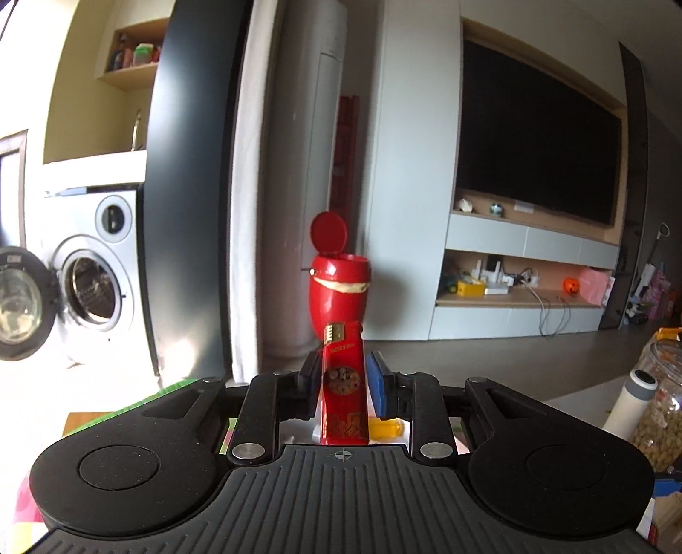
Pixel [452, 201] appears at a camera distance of 1.61 meters.
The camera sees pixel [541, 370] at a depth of 1.58 meters.
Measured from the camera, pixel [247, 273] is 1.14 meters away.
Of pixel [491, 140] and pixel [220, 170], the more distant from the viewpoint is pixel [491, 140].
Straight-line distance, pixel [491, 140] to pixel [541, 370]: 1.38 meters.
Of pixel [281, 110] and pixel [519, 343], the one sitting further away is pixel [519, 343].
